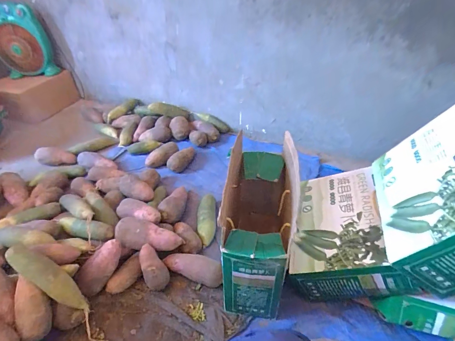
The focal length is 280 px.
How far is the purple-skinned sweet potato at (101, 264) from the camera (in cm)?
74.8
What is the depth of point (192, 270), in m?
0.769
